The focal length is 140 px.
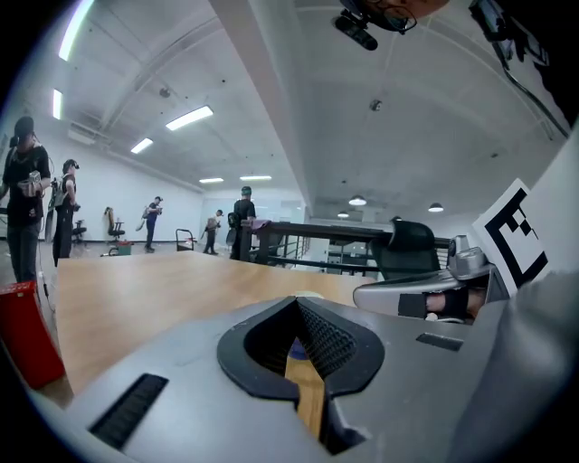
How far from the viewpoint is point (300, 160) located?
2144mm

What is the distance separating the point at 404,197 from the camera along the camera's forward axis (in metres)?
4.43

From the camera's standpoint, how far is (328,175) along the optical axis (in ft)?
14.02

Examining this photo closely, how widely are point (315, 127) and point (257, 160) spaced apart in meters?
2.53

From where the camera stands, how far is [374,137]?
245.6 cm

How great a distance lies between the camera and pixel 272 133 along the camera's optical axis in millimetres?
3164

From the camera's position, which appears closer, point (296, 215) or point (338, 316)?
point (338, 316)

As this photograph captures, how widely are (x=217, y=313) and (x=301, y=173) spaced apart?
2.69m

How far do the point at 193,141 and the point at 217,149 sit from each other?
0.79m

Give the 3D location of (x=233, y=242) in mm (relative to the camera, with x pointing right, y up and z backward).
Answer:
(-923, -190, -2038)

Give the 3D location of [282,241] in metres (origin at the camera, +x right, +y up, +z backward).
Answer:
(-0.178, -0.198, -2.396)

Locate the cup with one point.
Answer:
(296,347)

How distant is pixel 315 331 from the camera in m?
0.08

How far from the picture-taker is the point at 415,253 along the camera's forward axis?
0.60m

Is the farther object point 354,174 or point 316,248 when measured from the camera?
point 316,248

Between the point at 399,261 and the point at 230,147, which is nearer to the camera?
the point at 399,261

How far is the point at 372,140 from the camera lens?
8.471 feet

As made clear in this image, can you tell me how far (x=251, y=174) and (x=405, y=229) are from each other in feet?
18.51
